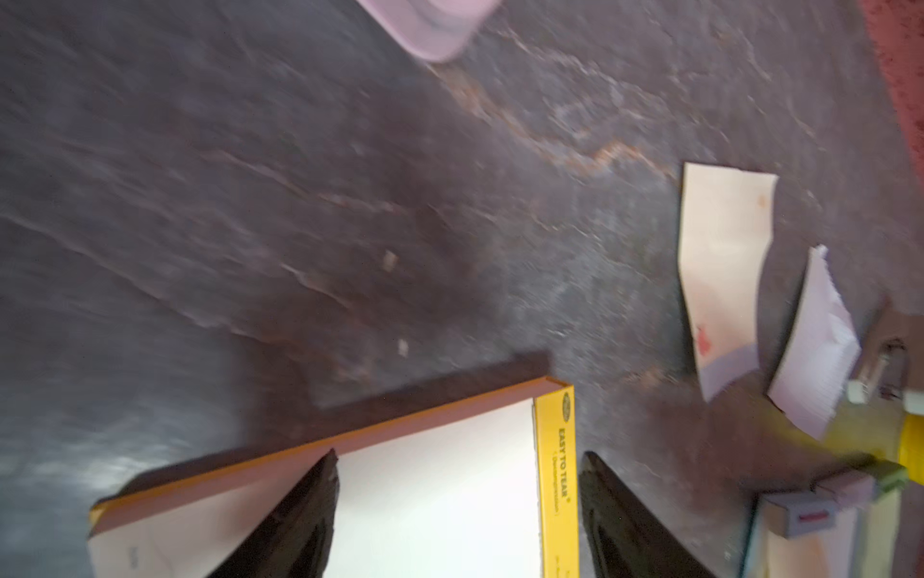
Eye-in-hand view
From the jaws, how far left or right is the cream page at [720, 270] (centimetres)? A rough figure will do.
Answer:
From here, 16 cm to the right.
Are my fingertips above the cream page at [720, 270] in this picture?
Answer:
No.
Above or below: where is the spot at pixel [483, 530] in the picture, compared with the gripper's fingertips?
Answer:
In the picture, the spot at pixel [483, 530] is below the gripper's fingertips.
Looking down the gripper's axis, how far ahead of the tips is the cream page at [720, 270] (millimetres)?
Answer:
Roughly 120 mm.
